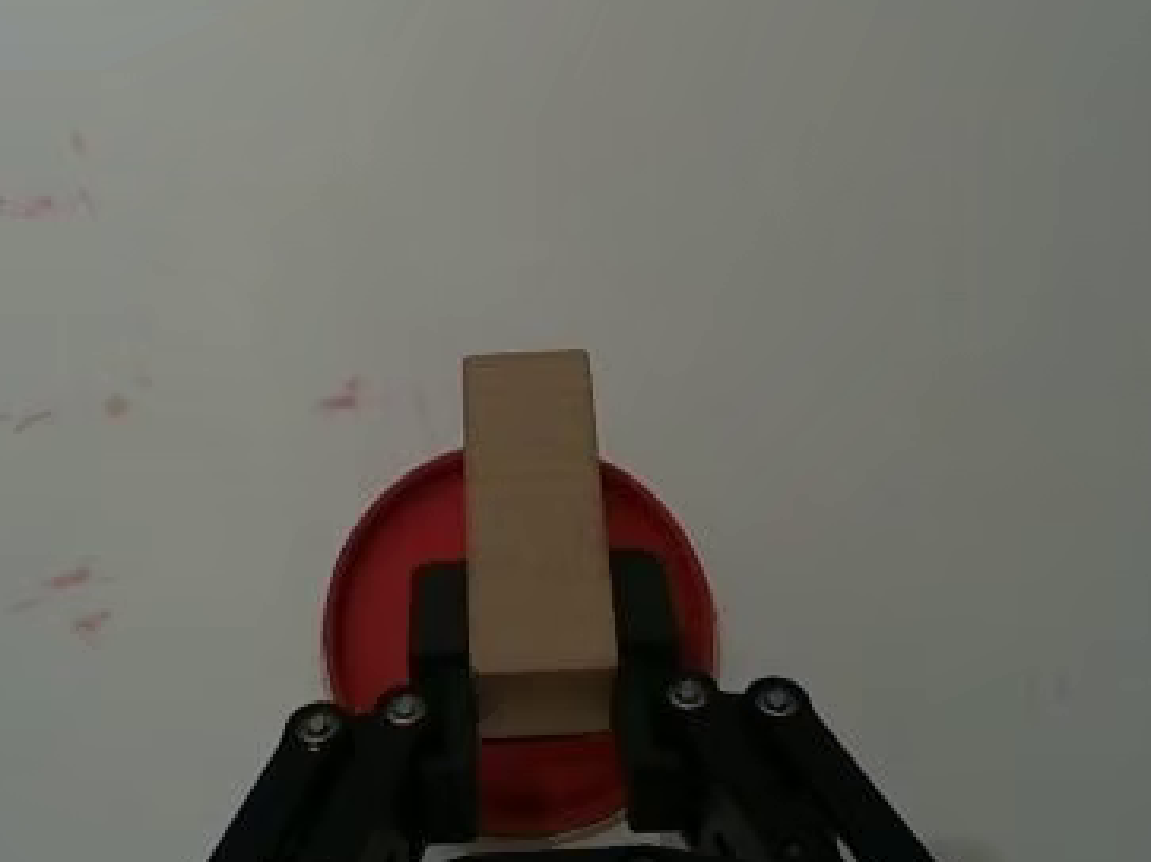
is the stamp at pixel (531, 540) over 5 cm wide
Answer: No
